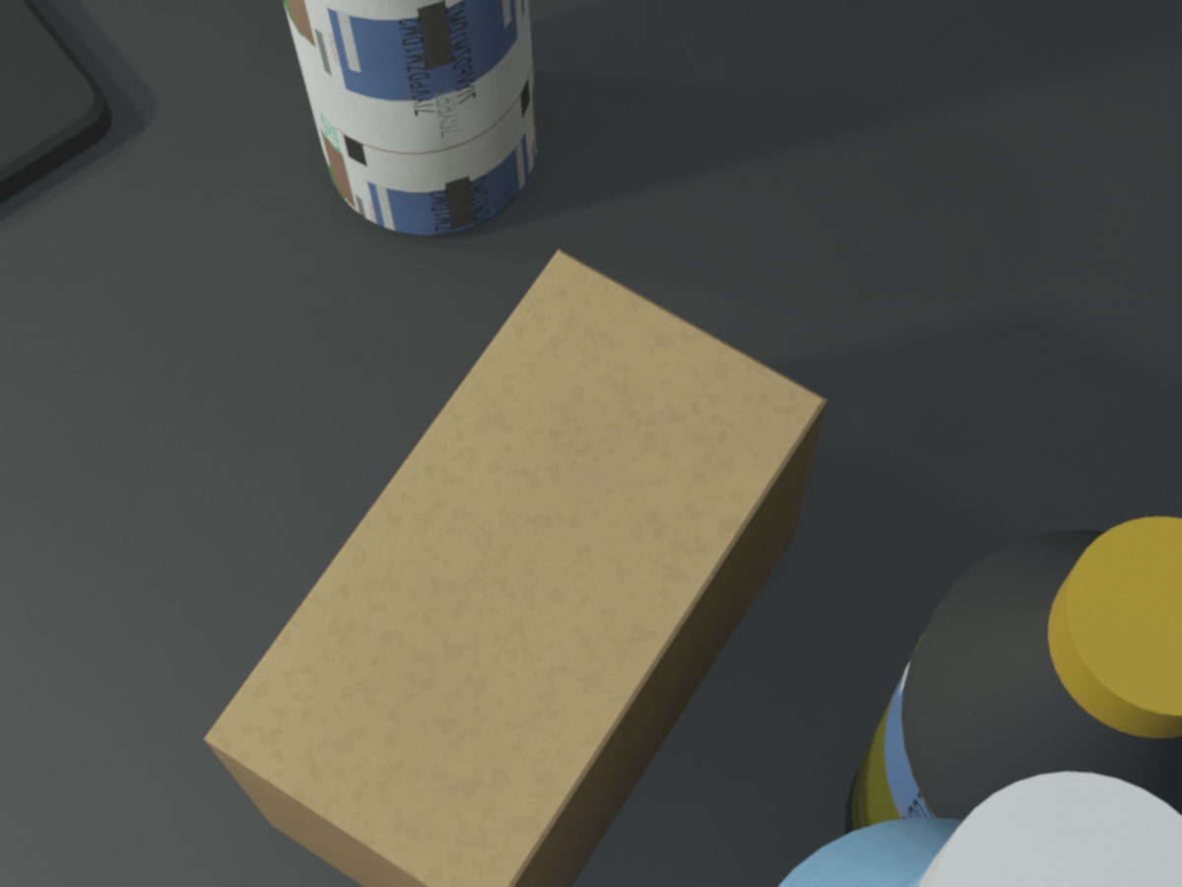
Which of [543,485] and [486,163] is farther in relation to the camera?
[486,163]

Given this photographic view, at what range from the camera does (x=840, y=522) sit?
17.92 inches

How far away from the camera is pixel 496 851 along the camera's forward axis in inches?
13.73

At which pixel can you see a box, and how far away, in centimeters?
[528,597], 36.7 centimeters

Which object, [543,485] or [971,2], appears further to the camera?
[971,2]

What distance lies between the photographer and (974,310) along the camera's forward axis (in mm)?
476

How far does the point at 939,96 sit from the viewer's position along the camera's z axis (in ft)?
1.638

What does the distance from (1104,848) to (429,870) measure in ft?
0.574

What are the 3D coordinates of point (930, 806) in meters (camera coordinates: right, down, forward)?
(0.058, 0.062, 0.335)

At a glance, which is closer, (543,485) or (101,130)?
(543,485)

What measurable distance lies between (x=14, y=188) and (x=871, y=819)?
0.261 m

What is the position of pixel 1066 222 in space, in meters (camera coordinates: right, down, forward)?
(0.117, -0.055, 0.485)

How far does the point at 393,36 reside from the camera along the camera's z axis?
403 millimetres

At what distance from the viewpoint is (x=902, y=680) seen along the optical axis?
35.1 centimetres

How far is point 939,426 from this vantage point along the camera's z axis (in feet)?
1.523

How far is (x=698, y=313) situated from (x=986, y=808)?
0.288 meters

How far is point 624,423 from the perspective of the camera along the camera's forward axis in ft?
1.248

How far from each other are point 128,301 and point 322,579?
0.461ft
